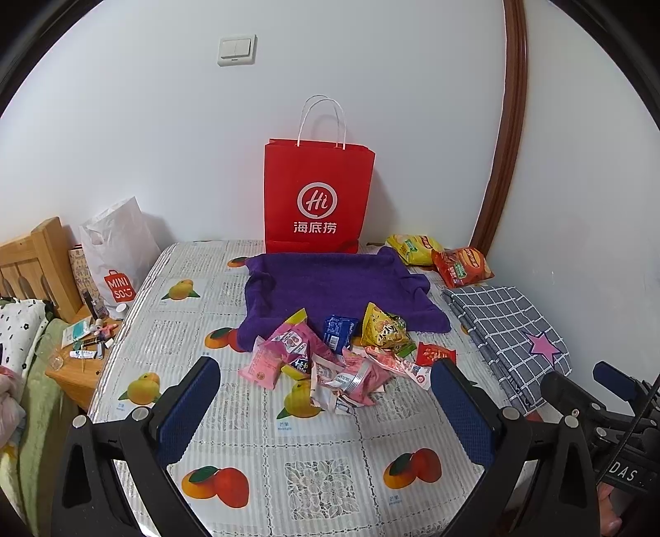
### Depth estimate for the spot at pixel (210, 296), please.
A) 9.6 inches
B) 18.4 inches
B

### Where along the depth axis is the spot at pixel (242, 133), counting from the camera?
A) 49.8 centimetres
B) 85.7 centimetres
A

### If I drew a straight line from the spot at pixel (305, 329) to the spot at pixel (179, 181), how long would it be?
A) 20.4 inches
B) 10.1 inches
A

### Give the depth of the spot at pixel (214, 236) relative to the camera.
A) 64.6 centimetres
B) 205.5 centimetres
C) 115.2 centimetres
A

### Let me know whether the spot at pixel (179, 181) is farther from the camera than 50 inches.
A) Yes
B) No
B

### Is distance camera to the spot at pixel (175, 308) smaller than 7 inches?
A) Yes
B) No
B

